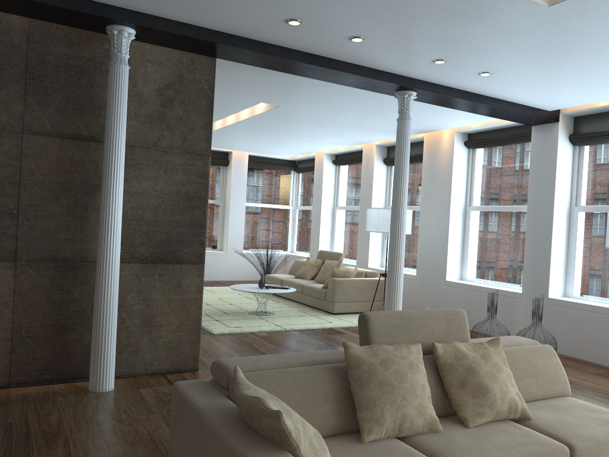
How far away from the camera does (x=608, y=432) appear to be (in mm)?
2897

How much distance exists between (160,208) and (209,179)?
0.53 m

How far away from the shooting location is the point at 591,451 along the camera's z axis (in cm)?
275

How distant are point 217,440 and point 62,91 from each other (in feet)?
10.9

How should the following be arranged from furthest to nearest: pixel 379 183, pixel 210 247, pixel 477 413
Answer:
pixel 210 247 → pixel 379 183 → pixel 477 413

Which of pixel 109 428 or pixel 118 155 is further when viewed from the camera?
pixel 118 155

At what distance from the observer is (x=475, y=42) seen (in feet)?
14.3

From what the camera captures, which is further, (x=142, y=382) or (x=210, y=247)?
(x=210, y=247)

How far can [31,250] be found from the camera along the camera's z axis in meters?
4.18

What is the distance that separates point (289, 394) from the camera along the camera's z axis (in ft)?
8.35

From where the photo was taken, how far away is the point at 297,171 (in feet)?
43.1

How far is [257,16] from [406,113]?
7.10 feet

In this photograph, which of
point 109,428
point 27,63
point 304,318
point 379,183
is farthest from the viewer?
point 379,183

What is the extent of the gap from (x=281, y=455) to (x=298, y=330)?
5174 mm

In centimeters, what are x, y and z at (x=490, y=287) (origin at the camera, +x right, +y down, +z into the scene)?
(266, 84, 755)

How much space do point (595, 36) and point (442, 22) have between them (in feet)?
3.95

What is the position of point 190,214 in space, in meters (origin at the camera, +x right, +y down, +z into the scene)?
(-1.04, -0.13, 4.80)

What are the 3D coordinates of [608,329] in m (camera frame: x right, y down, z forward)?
(3.45, 1.15, 5.99)

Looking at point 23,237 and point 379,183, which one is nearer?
point 23,237

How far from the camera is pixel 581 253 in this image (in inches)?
262

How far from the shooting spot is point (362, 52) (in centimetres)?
475

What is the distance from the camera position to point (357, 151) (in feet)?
36.0

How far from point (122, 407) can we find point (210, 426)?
2.02 meters
